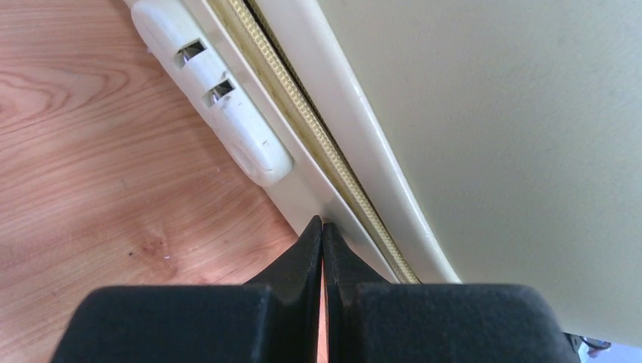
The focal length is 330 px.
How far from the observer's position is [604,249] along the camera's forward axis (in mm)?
114

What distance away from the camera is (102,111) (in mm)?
172

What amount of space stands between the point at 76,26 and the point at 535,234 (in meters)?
0.24

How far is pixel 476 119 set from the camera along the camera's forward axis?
0.11m

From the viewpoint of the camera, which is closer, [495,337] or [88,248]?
[495,337]

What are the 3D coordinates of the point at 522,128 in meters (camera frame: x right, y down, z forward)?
(0.061, -0.018, 0.101)

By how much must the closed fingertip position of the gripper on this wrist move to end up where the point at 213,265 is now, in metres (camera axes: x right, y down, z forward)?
(-0.068, 0.031, 0.050)

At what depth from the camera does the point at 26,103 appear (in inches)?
6.07

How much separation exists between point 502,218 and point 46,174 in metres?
0.21

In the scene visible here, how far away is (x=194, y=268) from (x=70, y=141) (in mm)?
93

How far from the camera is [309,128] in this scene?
12.9 centimetres

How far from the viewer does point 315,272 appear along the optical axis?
0.283 feet

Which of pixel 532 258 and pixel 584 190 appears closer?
pixel 584 190

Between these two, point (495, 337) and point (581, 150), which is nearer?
point (495, 337)

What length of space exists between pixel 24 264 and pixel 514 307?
19.9 cm

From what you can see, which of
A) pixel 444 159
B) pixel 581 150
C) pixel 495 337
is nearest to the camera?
pixel 495 337

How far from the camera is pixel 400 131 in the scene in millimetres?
120

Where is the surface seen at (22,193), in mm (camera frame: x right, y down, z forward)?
(-143, 4, 151)

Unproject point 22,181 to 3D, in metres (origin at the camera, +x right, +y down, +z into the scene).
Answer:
(-0.143, -0.002, 0.151)

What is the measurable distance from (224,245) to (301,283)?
0.14m

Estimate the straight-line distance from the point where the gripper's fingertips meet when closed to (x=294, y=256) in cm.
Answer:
5.2

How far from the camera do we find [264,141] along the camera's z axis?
13.8 centimetres

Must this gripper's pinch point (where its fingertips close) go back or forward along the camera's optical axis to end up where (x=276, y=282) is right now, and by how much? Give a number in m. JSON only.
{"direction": "back", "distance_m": 0.070}

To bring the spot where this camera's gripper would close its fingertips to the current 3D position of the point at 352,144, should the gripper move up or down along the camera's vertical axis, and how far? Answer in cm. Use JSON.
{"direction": "up", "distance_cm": 3.4}

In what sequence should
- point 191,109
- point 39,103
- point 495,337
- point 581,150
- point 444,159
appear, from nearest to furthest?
point 495,337, point 581,150, point 444,159, point 39,103, point 191,109

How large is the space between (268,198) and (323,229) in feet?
0.34

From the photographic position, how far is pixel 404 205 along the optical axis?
0.449 feet
